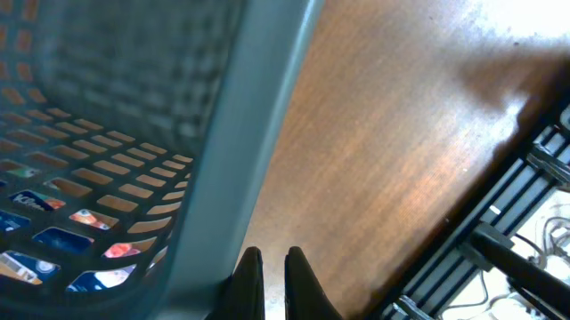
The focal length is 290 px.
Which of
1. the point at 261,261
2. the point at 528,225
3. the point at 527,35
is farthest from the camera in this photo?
the point at 528,225

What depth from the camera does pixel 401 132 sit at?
339 mm

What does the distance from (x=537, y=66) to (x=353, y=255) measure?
304 millimetres

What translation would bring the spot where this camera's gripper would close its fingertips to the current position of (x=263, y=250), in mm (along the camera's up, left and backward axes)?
(-81, 28, -274)

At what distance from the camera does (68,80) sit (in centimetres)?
30.8

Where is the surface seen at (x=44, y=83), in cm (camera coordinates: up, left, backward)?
(8.2, 25.7, -30.3)

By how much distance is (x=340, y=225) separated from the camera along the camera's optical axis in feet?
1.18

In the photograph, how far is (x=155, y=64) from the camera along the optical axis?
30.9cm

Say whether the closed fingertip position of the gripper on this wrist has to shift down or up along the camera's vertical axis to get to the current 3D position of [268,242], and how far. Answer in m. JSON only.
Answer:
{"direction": "down", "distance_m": 0.070}

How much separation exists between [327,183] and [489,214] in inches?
7.50

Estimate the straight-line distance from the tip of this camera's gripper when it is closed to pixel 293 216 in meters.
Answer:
0.27

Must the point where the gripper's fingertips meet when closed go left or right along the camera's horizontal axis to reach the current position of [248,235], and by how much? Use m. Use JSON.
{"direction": "left", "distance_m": 0.046}

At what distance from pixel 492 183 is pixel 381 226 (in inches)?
5.33

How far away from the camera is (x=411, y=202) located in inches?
13.87

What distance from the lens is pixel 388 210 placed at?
0.35 metres

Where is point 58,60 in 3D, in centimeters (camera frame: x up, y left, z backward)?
(10.7, 24.3, -30.5)

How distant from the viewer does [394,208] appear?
1.162 feet

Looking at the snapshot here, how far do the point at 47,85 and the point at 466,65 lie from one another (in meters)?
0.46

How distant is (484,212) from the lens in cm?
33.3

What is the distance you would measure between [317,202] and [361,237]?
7.2 cm

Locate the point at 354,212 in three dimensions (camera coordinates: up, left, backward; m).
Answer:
(-0.064, -0.085, -0.357)

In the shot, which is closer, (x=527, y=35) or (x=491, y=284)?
(x=527, y=35)

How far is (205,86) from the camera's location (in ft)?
1.02

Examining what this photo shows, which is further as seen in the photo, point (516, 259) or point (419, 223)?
point (419, 223)

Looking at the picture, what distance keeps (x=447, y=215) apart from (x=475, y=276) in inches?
3.12

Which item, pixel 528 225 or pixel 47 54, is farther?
pixel 528 225

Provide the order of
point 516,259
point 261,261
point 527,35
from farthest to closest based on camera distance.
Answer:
point 527,35 → point 516,259 → point 261,261
